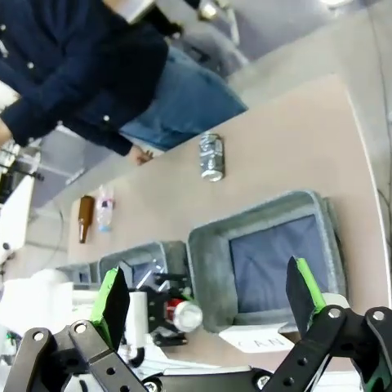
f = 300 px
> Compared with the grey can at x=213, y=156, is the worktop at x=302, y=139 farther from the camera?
No
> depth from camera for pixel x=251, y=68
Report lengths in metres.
1.915 m
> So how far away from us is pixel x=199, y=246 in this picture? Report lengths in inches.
24.5 in
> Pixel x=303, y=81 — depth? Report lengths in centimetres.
160.7 cm
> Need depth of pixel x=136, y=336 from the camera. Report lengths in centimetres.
35.7 cm
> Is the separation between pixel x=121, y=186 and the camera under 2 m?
Yes
